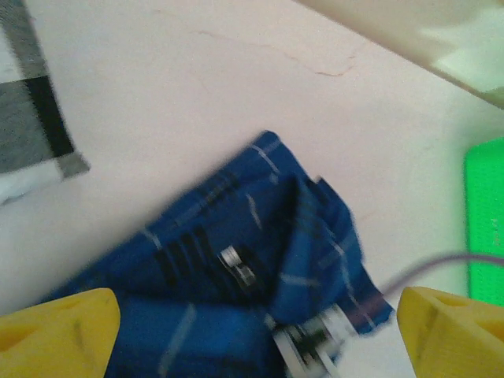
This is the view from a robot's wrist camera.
[INFO] end effector tip to the plaid cloth seen at (39, 157) distance (cm): 10.6
